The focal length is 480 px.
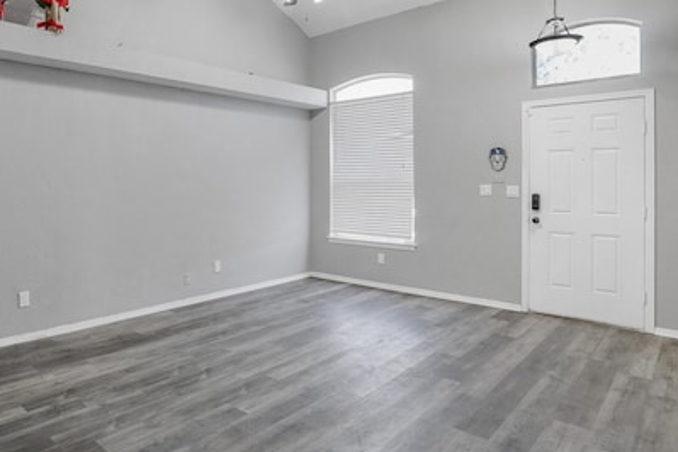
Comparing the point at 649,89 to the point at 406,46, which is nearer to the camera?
the point at 649,89

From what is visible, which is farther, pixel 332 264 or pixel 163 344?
pixel 332 264

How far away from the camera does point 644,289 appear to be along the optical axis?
494 centimetres

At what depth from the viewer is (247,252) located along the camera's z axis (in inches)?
232

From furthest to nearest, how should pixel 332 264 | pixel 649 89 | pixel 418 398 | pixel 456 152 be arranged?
pixel 332 264, pixel 456 152, pixel 649 89, pixel 418 398

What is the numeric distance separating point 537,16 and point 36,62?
484 cm

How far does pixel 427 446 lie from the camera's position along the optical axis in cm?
271

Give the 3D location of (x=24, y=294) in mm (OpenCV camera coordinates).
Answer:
(-2674, 596, 3795)

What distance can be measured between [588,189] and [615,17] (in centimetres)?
162

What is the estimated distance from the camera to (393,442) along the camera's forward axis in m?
2.72

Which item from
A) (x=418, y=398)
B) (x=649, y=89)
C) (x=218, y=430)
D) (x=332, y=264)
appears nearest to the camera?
(x=218, y=430)

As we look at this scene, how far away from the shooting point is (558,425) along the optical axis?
10.0 ft

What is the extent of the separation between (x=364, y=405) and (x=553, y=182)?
10.8 ft

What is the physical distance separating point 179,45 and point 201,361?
3.32 meters

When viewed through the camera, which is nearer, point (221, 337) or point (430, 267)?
point (221, 337)

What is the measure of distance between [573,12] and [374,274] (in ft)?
11.7

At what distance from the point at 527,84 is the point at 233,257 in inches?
147

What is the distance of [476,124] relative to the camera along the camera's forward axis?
5.56m

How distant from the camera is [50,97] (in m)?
3.82

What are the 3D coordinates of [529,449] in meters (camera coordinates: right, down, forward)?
(0.92, 1.11, 2.77)

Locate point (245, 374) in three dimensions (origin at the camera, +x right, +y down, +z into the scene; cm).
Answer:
(-68, 103, 345)

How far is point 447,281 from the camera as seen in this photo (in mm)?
5885

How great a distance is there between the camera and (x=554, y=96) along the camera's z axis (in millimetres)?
5136
